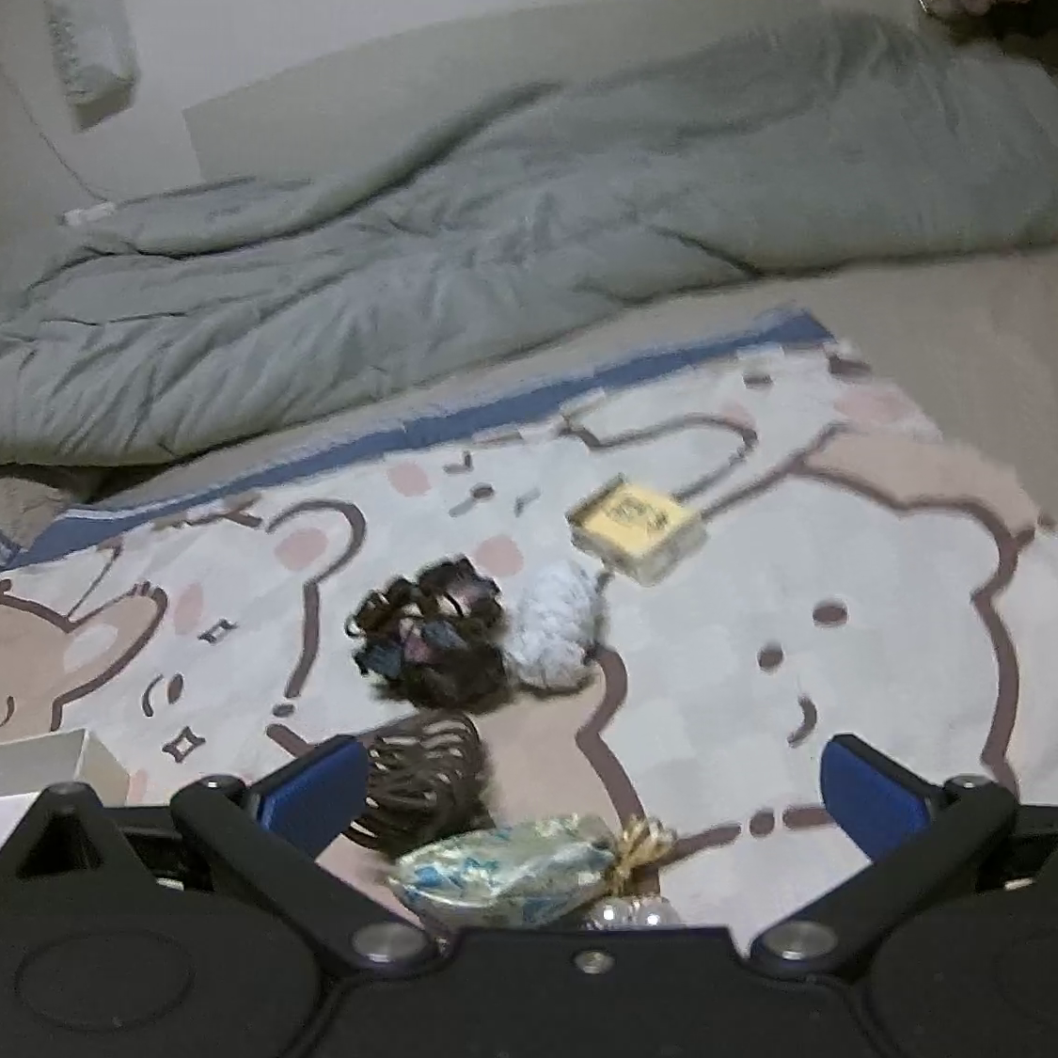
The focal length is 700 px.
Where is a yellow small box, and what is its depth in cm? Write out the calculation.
Pixel: (623, 523)
Endpoints: (612, 566), (656, 491)
Size in pixels = √((656 − 612)² + (566 − 491)²) = 87 px
True size ≈ 5.7 cm
Depth = focal length × true size / size in pixels = 700 × 5.7 / 87 = 45.9 cm
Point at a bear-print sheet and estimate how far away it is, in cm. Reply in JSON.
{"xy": [879, 582], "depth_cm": 37.9}
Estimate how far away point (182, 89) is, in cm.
82.7
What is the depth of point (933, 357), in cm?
56.8
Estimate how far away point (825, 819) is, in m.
0.283
